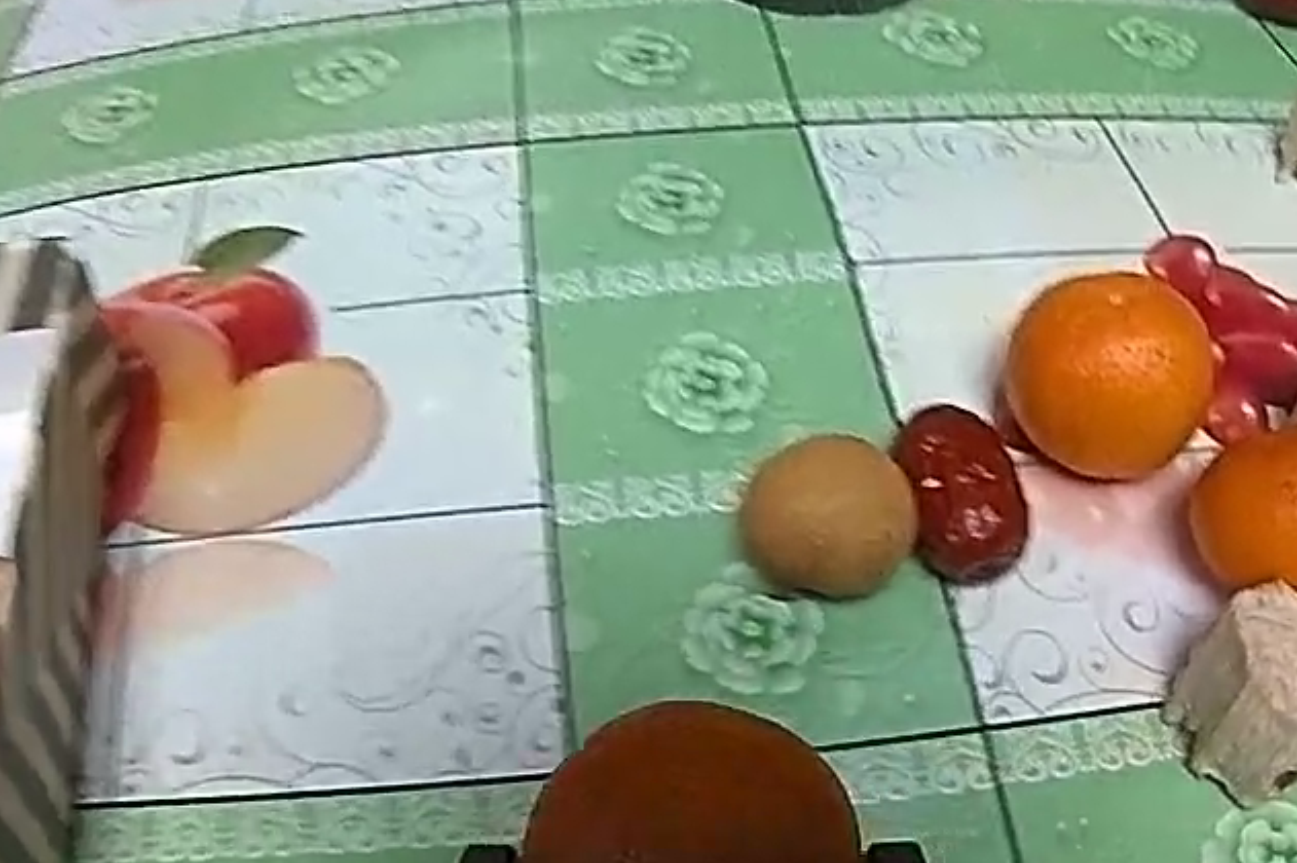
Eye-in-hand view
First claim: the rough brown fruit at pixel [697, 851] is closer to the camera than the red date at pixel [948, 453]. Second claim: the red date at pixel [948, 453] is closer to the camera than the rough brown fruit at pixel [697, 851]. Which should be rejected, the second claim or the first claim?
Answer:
the second claim
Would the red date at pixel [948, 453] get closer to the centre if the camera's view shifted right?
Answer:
yes
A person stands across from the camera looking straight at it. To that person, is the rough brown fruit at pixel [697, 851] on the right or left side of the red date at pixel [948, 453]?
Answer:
right
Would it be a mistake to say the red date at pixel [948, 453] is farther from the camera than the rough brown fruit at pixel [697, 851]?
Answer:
no
